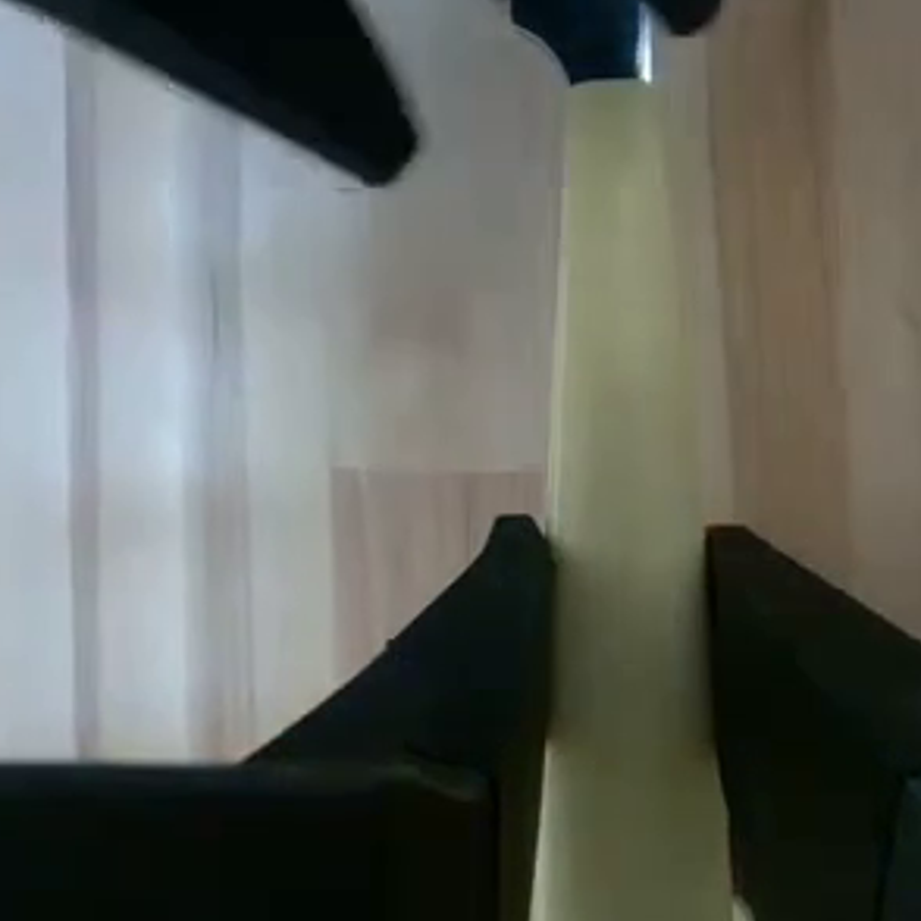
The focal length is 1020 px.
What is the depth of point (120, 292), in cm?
21.2
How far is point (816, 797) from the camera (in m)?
0.074
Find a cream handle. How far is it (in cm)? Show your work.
Position in the image: (634, 825)
Edges: (549, 523), (700, 523)
Span in pixels = 700 − 549 = 151 px
True span ≈ 1.5 cm
Distance = focal length × true span / span in pixels = 1020 × 1.5 / 151 = 10.1 cm
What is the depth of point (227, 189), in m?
0.189
